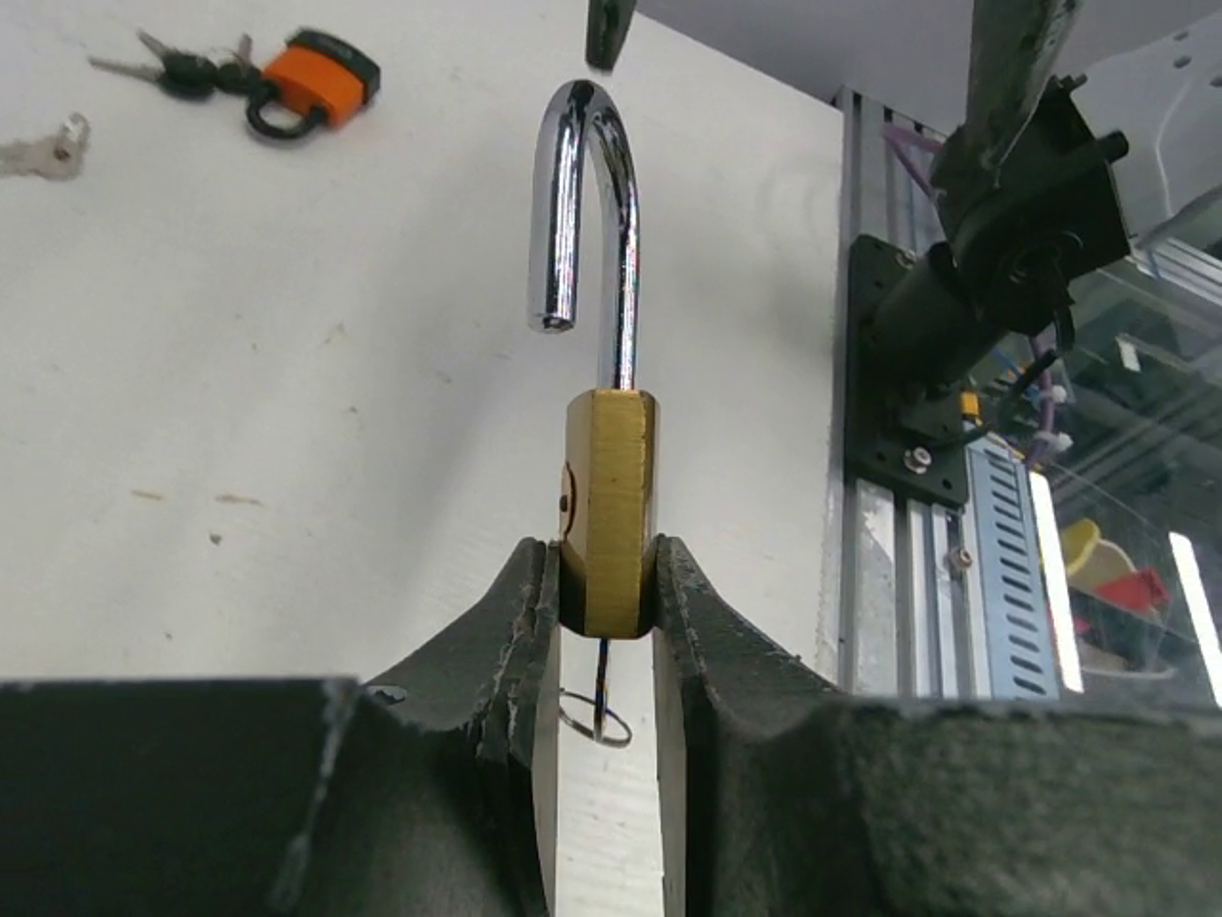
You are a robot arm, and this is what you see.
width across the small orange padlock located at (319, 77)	4.3 cm
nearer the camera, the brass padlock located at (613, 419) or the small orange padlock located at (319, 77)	the brass padlock
